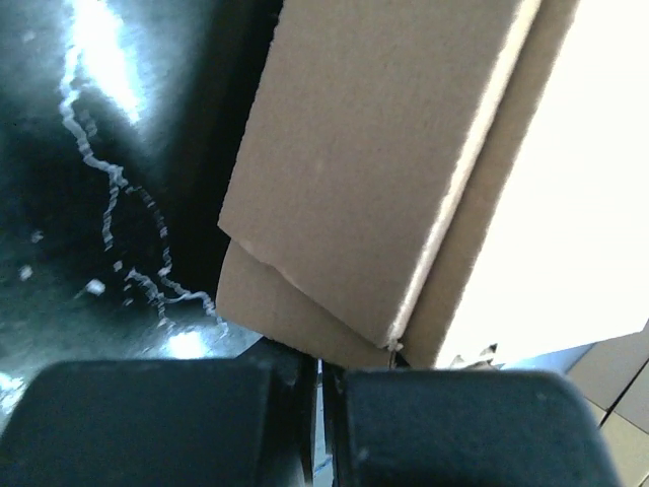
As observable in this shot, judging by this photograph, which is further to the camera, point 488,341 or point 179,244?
point 179,244

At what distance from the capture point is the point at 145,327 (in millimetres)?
112

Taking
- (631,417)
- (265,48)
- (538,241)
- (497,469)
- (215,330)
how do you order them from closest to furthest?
(497,469)
(538,241)
(265,48)
(215,330)
(631,417)

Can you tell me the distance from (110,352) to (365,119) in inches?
3.69

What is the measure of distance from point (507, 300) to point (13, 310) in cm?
10.7

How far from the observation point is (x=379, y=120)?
65 mm

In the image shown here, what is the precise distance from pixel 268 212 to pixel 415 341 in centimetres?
3.9

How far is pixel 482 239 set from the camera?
2.41 inches

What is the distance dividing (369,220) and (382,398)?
0.129ft

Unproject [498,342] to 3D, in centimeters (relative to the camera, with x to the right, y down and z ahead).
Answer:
(3.5, 1.9, 8.0)

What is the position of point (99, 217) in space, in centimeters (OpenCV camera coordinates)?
(-5.3, -0.7, 9.2)

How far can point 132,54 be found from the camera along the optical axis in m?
0.08

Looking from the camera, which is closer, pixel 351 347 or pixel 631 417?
pixel 351 347

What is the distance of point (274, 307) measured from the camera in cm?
8.7

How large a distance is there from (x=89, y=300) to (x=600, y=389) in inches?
25.37

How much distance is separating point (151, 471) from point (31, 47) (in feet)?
0.26

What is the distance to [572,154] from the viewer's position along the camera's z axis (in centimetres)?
6.6

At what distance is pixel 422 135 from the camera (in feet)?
0.20

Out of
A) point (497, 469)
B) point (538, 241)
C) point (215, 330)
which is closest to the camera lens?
point (497, 469)

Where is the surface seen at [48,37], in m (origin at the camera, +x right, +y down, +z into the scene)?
(-0.052, -0.039, 0.073)

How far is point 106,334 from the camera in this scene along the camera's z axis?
106 millimetres

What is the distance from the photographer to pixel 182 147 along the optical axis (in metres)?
0.10
